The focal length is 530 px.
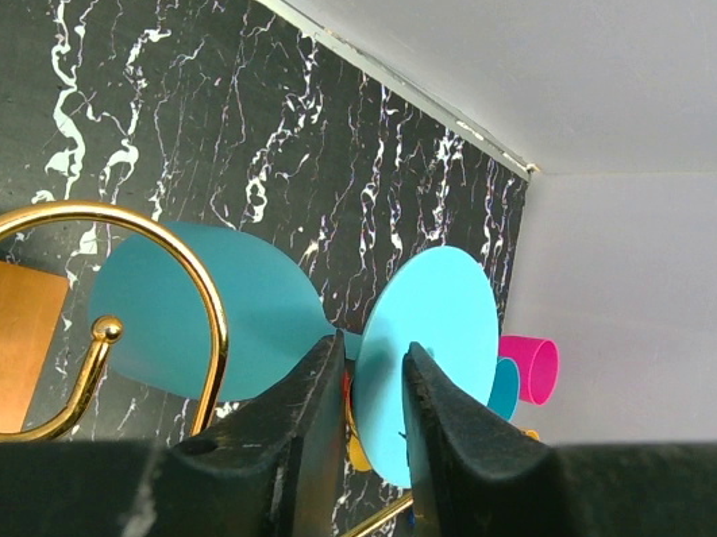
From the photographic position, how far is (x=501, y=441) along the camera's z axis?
0.075m

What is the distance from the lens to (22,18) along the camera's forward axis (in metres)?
0.367

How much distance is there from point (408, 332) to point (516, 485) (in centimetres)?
11.5

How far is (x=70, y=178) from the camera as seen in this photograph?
396 mm

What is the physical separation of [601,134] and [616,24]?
270 mm

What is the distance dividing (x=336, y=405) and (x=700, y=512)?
0.098 m

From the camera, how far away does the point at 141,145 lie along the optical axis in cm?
43.2

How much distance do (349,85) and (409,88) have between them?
11.0 centimetres

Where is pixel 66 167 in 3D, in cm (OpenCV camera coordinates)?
(-21.3, -7.4, 39.3)

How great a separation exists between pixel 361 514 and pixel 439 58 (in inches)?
22.50

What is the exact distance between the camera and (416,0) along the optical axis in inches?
20.25

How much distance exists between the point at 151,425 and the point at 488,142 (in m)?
0.616

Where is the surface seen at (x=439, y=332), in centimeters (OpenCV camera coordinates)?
(2.5, 2.0, 16.0)

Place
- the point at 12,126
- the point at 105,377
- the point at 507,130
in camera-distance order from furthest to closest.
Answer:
the point at 507,130 > the point at 105,377 > the point at 12,126

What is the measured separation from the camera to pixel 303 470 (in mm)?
69

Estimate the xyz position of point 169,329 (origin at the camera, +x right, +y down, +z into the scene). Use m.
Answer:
(-0.077, 0.025, 0.218)

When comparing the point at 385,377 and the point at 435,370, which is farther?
the point at 385,377

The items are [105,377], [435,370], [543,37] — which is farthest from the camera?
[543,37]

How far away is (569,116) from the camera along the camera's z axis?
711mm

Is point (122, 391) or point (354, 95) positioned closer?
point (122, 391)

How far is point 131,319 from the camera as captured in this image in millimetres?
223

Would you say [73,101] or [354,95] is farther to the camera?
[354,95]

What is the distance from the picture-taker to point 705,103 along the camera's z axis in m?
0.602
